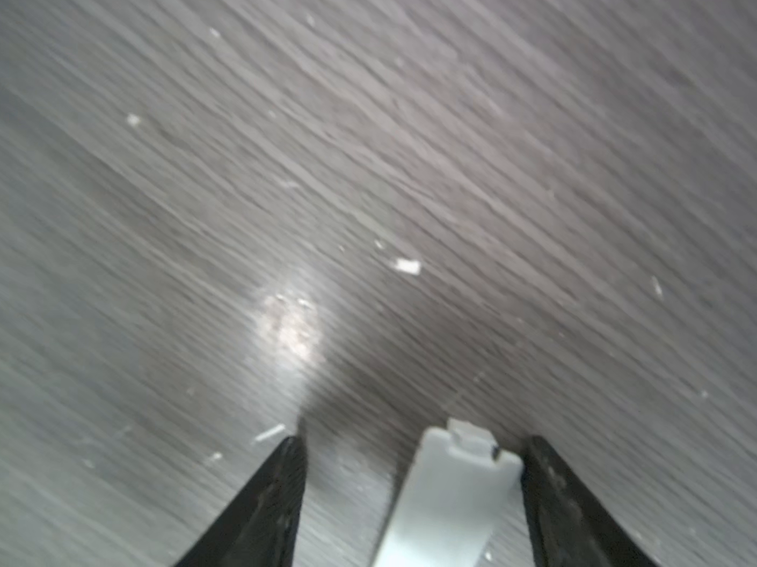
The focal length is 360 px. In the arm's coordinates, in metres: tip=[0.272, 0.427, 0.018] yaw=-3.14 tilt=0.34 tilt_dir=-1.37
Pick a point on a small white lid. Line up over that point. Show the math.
Small white lid: at (453, 498)
Spot straight below the gripper: (411, 447)
Offset right in the image: about 0.012 m
Offset up in the image: about -0.013 m
Image right, in the arm's axes = (cos(yaw), sin(yaw)) = (cos(-3.14), sin(-3.14)) = (-1.000, -0.002)
Image up, in the arm's axes = (-sin(yaw), cos(yaw)) = (0.002, -1.000)
Move = offset right * image right + offset up * image up = 0.012 * (-1.000, -0.002) + (-0.013) * (0.002, -1.000) = (-0.012, 0.013) m
Target = tip + move = (0.272, 0.427) + (-0.012, 0.013) = (0.260, 0.440) m
Length of the move = sqrt((-0.012)^2 + 0.013^2) = 0.018 m
Lined up already (within 0.02 m)? 0.018 < 0.02, so yes
